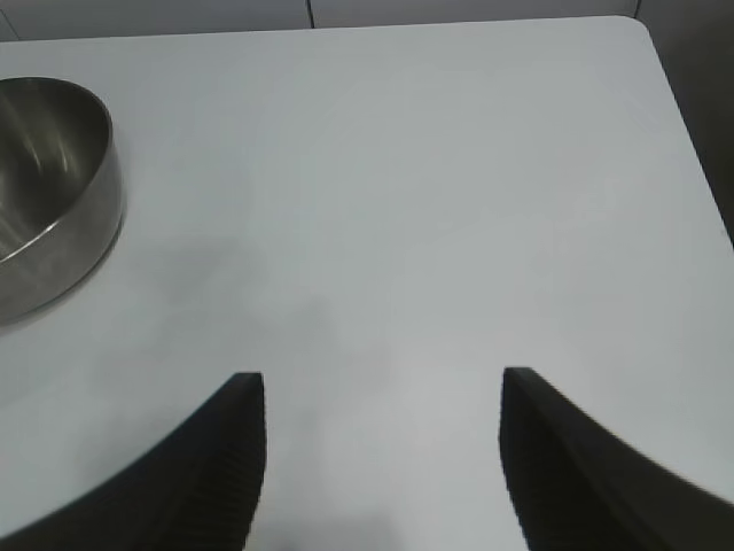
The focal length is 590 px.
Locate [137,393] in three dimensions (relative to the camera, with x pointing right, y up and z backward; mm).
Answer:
(-148, -83, -375)

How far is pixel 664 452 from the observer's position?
343 millimetres

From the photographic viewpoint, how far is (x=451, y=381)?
37.6 centimetres

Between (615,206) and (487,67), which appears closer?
(615,206)

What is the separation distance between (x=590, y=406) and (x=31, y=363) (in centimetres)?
35.9

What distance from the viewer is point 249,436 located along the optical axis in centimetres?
10.7

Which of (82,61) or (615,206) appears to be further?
(82,61)

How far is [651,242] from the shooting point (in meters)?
0.451

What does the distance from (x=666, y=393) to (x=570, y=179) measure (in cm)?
20.2

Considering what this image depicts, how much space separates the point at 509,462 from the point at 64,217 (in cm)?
34.3

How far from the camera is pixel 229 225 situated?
1.551 ft

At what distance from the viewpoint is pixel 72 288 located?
1.419 feet

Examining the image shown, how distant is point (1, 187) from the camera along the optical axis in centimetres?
48.7

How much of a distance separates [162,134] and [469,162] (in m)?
0.286

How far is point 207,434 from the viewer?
0.092 m

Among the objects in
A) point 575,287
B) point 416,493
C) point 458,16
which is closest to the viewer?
point 416,493

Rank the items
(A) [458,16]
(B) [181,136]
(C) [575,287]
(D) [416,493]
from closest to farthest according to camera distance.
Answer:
(D) [416,493] → (C) [575,287] → (B) [181,136] → (A) [458,16]

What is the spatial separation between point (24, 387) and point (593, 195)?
43.9 centimetres

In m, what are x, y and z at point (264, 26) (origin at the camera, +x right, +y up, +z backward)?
(-0.130, 0.289, -0.726)

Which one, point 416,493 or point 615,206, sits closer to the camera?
point 416,493

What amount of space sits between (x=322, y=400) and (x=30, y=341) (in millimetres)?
206

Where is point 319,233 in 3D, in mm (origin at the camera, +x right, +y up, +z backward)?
(-41, 23, -465)

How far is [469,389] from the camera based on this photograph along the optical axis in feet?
1.220
